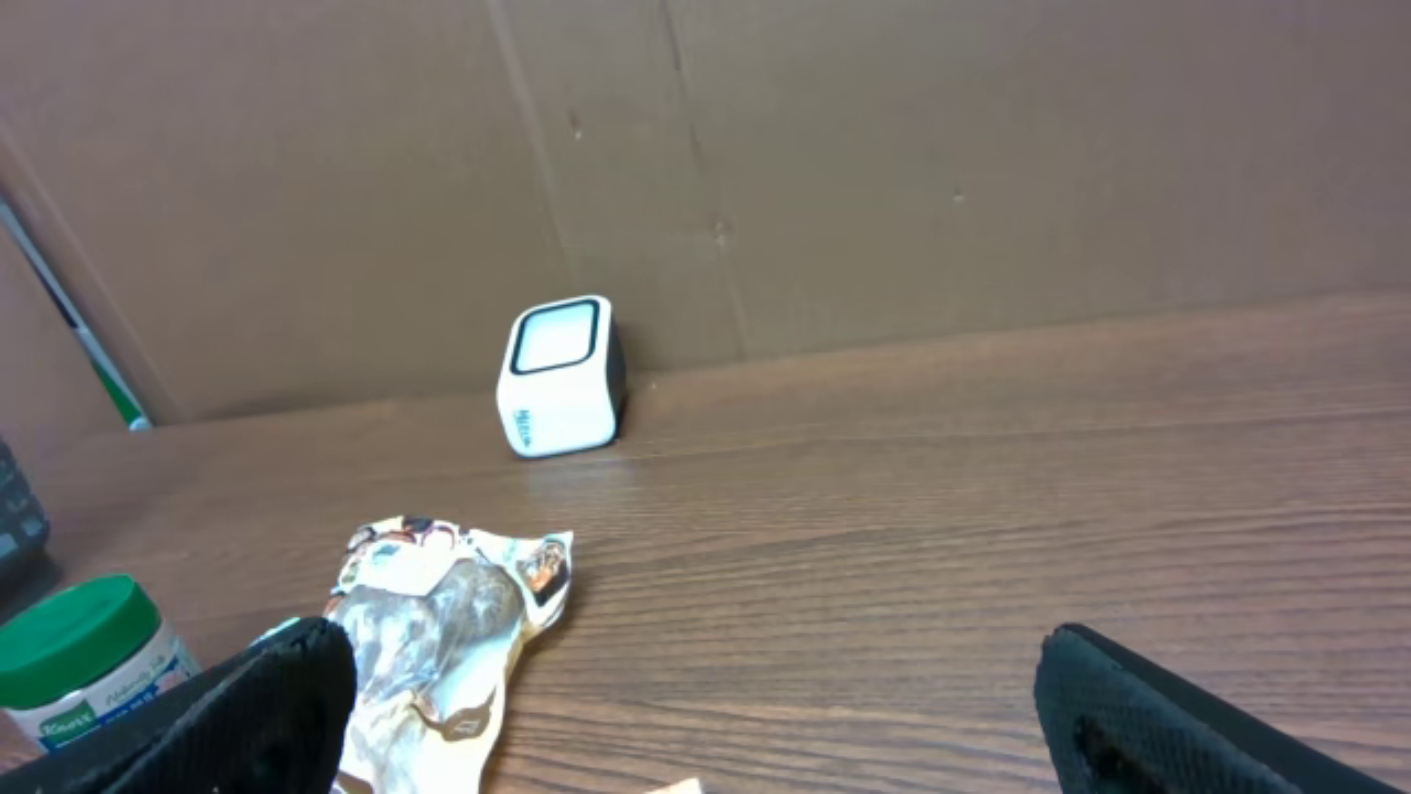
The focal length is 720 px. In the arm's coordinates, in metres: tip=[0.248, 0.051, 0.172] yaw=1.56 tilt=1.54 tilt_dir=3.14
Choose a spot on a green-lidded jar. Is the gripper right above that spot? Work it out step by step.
Green-lidded jar: at (95, 658)
Where the gripper would land: below the picture
Error right in the picture ≈ -0.315 m
Error up in the picture ≈ 0.168 m
Picture right, in the arm's axes = (cos(yaw), sin(yaw)) = (cos(1.56), sin(1.56)) = (0.011, 1.000)
Picture up, in the arm's axes = (-sin(yaw), cos(yaw)) = (-1.000, 0.011)
Move = error right · picture right + error up · picture up = -0.315 · (0.011, 1.000) + 0.168 · (-1.000, 0.011) = (-0.171, -0.313) m
New position = tip + move = (0.248, 0.051) + (-0.171, -0.313) = (0.077, -0.262) m
Length of the move = √((-0.171)² + (-0.313)²) = 0.357 m
Lined up (within 0.02 m)? 0.357 ≥ 0.02, so no
